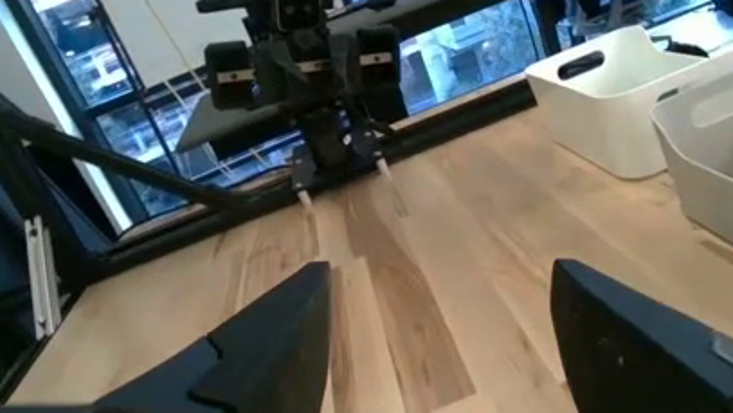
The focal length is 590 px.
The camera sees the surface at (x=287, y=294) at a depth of 9.1 centimetres.
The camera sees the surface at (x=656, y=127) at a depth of 39.2 centimetres.
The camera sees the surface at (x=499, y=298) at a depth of 41.9 centimetres.
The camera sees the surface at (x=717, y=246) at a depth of 38.0 centimetres.
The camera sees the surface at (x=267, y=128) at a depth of 111.7 centimetres.
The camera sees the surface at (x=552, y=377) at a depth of 33.4 centimetres.
